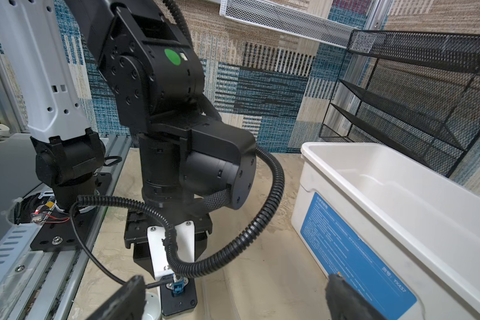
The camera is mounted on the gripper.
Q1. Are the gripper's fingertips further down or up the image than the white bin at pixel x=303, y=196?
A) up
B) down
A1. B

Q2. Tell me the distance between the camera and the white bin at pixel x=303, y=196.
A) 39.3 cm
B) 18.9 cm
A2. A

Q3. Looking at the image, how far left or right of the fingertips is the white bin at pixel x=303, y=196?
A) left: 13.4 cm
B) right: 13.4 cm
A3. B

